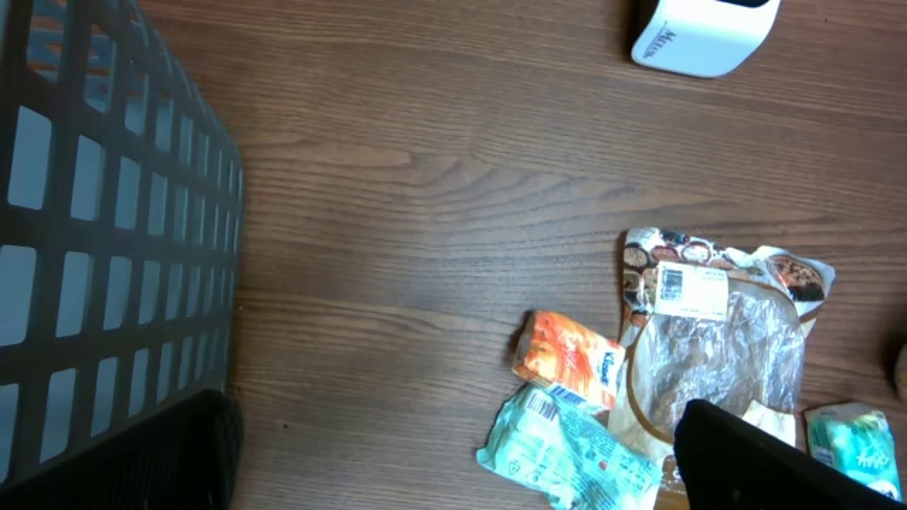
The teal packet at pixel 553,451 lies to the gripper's right.
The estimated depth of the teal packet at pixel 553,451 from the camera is thirty-four centimetres.
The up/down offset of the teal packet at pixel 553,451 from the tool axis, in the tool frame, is twenty centimetres down.
